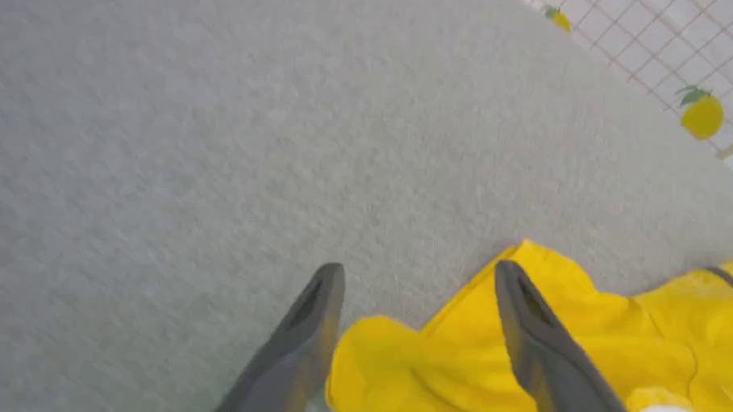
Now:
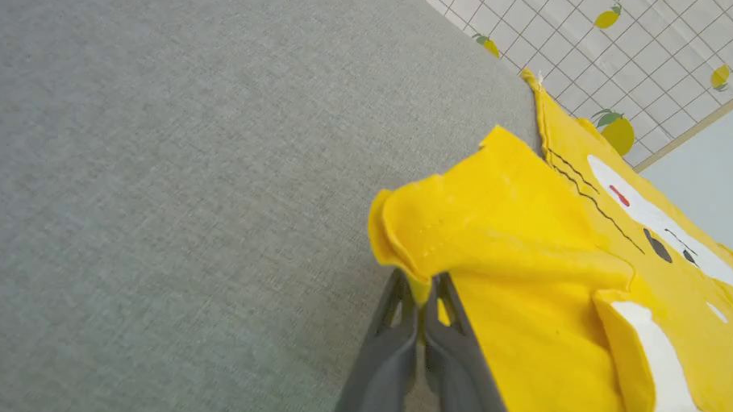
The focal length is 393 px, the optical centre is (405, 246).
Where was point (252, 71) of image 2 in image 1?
[304, 69]
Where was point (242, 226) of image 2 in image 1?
[290, 242]
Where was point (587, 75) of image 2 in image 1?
[671, 48]
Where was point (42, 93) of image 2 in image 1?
[94, 104]
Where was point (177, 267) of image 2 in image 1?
[224, 287]
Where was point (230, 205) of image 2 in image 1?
[278, 218]
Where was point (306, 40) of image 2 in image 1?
[362, 31]
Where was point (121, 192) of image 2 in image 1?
[170, 207]
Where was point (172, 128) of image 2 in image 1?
[222, 136]
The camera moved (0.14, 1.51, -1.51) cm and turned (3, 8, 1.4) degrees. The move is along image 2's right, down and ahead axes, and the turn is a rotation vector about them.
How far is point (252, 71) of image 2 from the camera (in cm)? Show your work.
Same point in image 1: (304, 69)
Lens distortion: small
Corrected for the turn = (304, 69) rotated by (-3, -8, -1.4) degrees = (242, 89)
Disparity in y = 89 − 71 = 18 px
Pixels from centre = 89 − 246 = -157 px
Depth = (focal length × move down − pixels from centre × move ahead) / disparity = (393 × 1.51 − (-157) × (-1.51)) / 18 = (593.43 − 237.07) / 18 = 356.36 / 18 = 19.8 cm
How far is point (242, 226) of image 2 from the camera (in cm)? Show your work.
Same point in image 1: (290, 242)
Lens distortion: small
Corrected for the turn = (290, 242) rotated by (-3, -8, -1.4) degrees = (227, 267)
Disparity in y = 267 − 226 = 41 px
Pixels from centre = 267 − 246 = 21 px
Depth = (focal length × move down − pixels from centre × move ahead) / disparity = (393 × 1.51 − 21 × (-1.51)) / 41 = (593.43 − (-31.71)) / 41 = 625.14 / 41 = 15.2 cm
